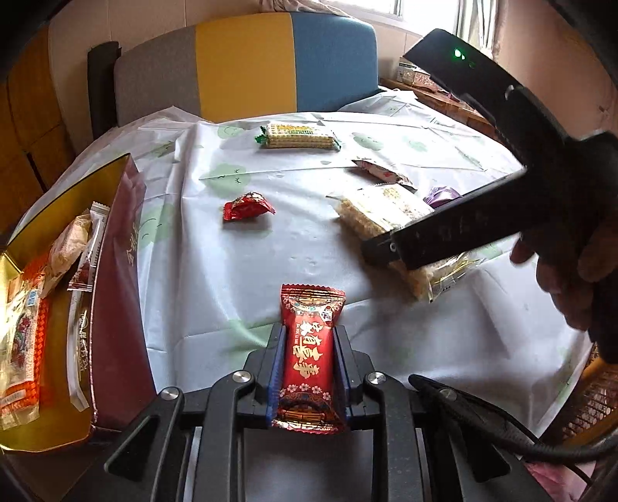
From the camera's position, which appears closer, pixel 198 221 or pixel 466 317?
pixel 466 317

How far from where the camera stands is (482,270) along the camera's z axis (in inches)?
6.36

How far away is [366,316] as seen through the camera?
135mm

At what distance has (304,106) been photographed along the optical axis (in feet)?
2.549

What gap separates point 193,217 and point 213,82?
826 mm

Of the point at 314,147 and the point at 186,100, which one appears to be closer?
the point at 314,147

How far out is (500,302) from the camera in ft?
0.466

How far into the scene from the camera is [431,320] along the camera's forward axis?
133 millimetres

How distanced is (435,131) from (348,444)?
21.56 inches

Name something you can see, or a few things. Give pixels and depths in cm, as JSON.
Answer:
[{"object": "glossy red foil bar", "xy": [309, 359], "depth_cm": 9.4}]

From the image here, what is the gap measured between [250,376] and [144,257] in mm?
148

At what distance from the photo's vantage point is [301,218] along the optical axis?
187 millimetres

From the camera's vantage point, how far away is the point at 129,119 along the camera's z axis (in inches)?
23.33

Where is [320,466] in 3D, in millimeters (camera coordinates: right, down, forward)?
(6, 93, 83)

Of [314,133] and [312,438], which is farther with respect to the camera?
[314,133]

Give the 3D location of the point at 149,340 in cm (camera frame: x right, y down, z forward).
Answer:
(-9.9, 4.5, 12.1)

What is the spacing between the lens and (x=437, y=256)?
8.9 cm

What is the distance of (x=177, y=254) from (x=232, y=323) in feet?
0.264
